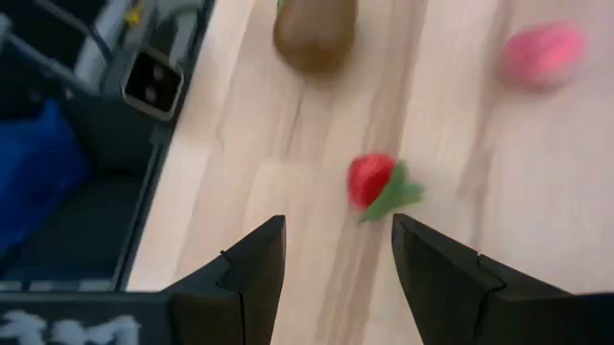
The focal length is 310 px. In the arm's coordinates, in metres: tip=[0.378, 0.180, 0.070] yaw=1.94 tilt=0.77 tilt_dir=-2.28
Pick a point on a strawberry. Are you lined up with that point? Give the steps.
Strawberry: pixel (374, 182)
Spot straight below the gripper: (382, 242)
Offset right in the picture ≈ 0.003 m
Offset up in the picture ≈ 0.028 m
Picture right, in the arm's axes = (cos(yaw), sin(yaw)) = (cos(1.94), sin(1.94)) = (-0.361, 0.933)
Picture up, in the arm's axes = (-sin(yaw), cos(yaw)) = (-0.933, -0.361)
Move = offset right · picture right + offset up · picture up = 0.003 · (-0.361, 0.933) + 0.028 · (-0.933, -0.361) = (-0.027, -0.007) m
New position = tip + move = (0.378, 0.180) + (-0.027, -0.007) = (0.351, 0.173) m
Distance to move = √((-0.027)² + (-0.007)²) = 0.028 m
Lined up (within 0.02 m)? 0.028 ≥ 0.02, so no
